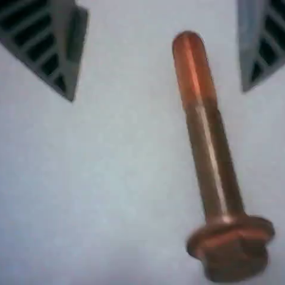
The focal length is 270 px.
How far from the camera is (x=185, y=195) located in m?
0.199

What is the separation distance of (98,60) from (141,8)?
0.123ft

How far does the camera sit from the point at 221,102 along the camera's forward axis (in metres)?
0.166

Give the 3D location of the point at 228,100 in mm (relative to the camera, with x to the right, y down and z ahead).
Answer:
(53, -26, 165)

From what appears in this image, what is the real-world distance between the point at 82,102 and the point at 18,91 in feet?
0.132

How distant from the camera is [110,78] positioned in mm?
163

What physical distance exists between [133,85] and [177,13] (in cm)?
4.7

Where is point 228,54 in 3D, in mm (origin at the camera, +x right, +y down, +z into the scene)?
(49, -50, 154)

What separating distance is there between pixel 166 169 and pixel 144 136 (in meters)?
0.030

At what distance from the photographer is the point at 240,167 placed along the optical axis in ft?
0.611

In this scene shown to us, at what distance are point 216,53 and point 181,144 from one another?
0.062 m

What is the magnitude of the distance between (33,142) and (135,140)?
71mm

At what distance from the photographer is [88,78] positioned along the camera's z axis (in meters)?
0.164

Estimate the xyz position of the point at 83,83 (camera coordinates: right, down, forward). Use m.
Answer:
(-0.036, -0.036, 0.165)

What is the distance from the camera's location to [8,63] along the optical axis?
16.3cm

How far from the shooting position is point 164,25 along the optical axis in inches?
5.83

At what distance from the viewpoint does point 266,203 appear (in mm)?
198

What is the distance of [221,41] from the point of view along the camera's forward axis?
150 mm
